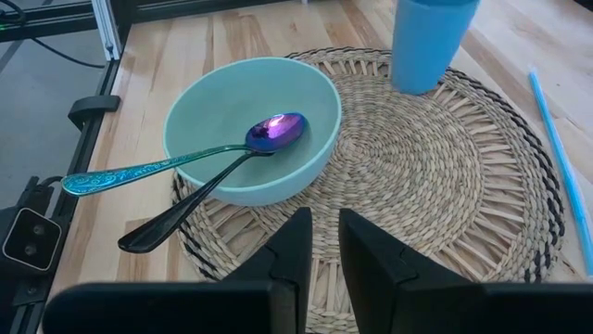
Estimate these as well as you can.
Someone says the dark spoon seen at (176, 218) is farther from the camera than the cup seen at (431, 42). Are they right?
no
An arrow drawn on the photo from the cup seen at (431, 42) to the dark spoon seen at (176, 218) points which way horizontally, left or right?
left
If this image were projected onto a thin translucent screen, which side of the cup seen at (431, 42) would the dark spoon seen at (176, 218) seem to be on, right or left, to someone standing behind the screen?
right
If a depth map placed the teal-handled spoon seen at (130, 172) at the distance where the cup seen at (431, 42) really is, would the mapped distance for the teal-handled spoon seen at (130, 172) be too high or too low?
too high
